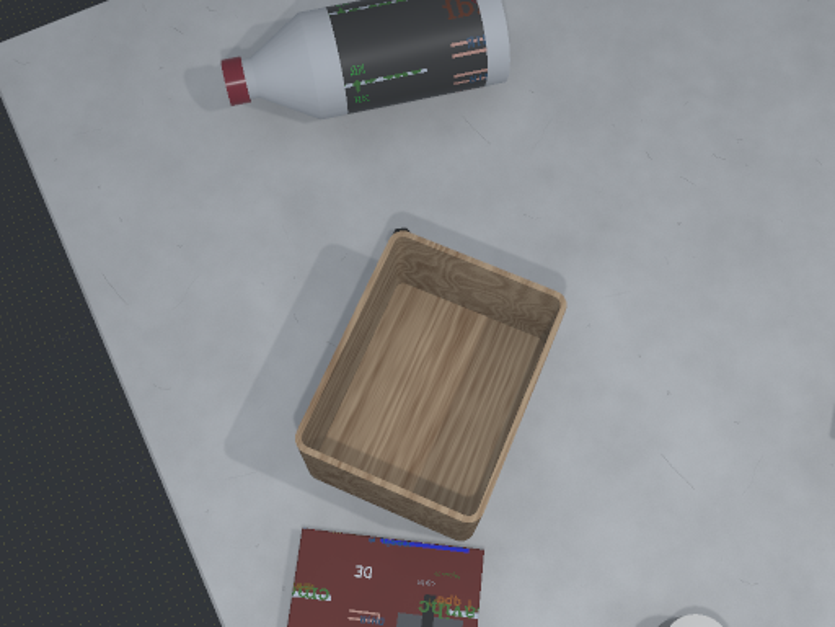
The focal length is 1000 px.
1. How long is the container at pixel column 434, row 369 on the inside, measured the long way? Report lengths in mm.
132
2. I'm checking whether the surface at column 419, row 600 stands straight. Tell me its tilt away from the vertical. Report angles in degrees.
90
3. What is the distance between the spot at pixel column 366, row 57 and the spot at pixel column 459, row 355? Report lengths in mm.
194
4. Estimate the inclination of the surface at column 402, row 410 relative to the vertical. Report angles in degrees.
90
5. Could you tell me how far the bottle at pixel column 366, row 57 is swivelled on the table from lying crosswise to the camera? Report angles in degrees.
14
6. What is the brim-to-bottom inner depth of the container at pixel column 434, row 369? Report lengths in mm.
73
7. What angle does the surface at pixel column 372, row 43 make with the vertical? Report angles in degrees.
67
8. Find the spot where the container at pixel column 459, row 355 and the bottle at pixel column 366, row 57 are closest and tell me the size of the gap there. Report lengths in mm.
112
